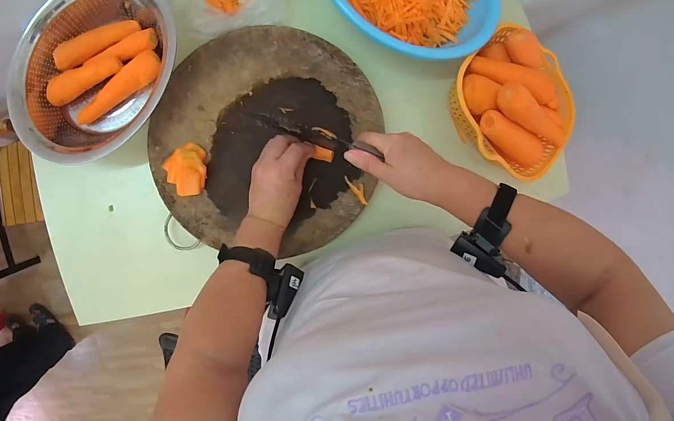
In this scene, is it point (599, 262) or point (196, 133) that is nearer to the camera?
point (599, 262)

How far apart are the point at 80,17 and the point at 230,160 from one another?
0.371m

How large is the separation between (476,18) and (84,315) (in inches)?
33.26

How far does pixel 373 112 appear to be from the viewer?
491 mm

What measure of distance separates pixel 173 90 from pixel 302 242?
289 millimetres

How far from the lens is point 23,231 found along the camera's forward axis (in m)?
1.151

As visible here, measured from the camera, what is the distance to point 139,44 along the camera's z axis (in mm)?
425

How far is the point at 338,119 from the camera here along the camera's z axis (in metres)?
0.488

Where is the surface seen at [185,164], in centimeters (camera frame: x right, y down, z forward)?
(-19.8, -6.0, 42.9)

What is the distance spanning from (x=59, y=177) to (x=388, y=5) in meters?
0.593

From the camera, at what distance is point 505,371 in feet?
0.566

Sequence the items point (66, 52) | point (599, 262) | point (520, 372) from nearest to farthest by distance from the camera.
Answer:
point (520, 372) < point (599, 262) < point (66, 52)

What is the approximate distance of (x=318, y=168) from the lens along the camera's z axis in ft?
1.626

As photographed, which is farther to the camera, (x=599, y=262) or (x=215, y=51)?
(x=215, y=51)

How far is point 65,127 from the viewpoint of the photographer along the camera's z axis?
0.429 metres

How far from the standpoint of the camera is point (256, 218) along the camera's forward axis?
1.420ft

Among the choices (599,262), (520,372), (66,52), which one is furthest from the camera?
(66,52)

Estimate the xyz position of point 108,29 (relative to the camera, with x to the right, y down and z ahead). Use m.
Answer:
(-0.353, -0.289, 0.413)

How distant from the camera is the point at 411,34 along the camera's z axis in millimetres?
476

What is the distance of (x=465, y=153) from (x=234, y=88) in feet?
1.268

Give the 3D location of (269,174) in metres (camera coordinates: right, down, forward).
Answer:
(-0.081, -0.044, 0.420)

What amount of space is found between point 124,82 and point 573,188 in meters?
2.626
